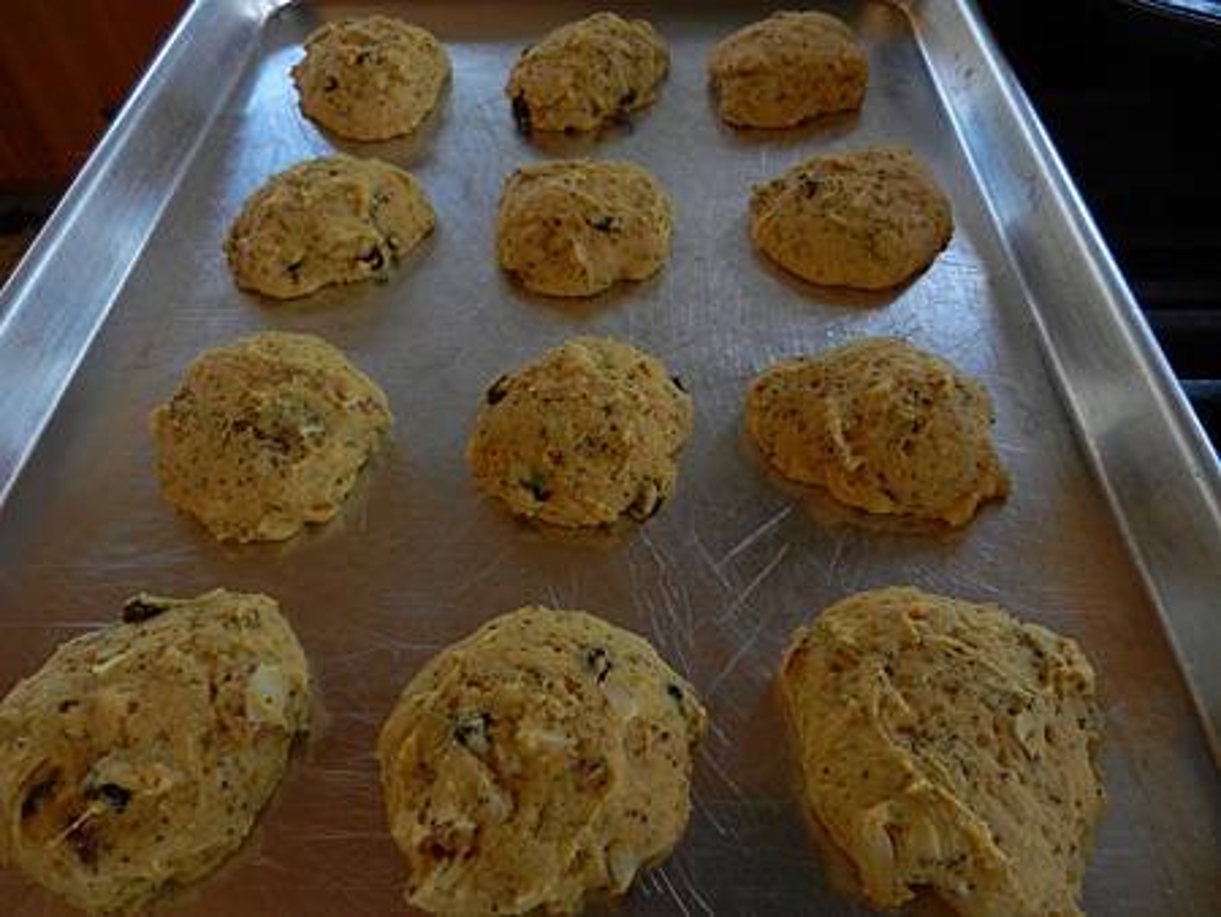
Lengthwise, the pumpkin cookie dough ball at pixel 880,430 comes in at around 73 millimeters.
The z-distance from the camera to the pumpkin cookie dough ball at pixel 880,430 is 478 millimeters.
